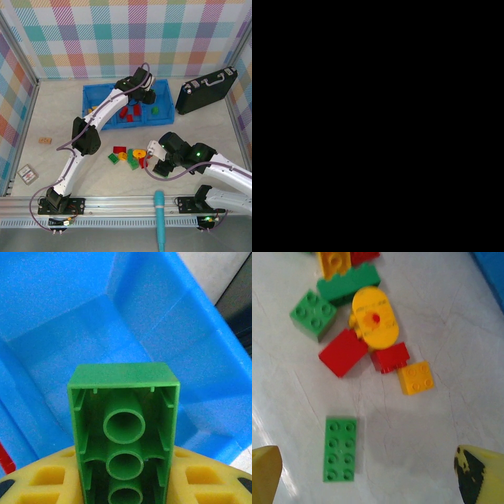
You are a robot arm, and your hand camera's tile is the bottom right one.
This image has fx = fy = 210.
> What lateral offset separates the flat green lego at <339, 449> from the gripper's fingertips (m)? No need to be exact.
About 0.03 m left.
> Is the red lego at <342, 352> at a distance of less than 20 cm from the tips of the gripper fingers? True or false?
True
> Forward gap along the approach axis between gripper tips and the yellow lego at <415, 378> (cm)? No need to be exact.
13 cm or so.
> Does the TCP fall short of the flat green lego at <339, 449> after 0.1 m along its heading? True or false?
False
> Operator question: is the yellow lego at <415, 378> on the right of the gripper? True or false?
True
